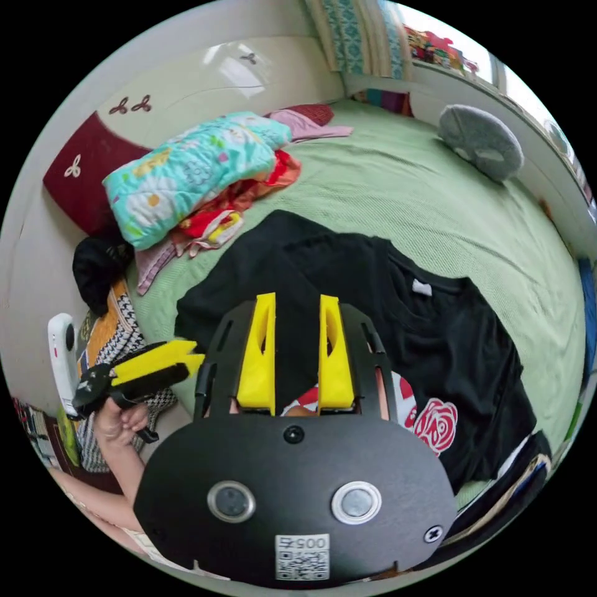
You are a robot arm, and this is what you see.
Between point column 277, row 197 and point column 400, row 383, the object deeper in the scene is point column 277, row 197.
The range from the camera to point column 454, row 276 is 22.9 centimetres.
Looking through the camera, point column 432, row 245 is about 25.6 centimetres away.
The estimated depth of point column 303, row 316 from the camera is 24.4 centimetres.
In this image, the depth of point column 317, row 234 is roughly 28.4 centimetres.
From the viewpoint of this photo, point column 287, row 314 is 24.9 centimetres away.
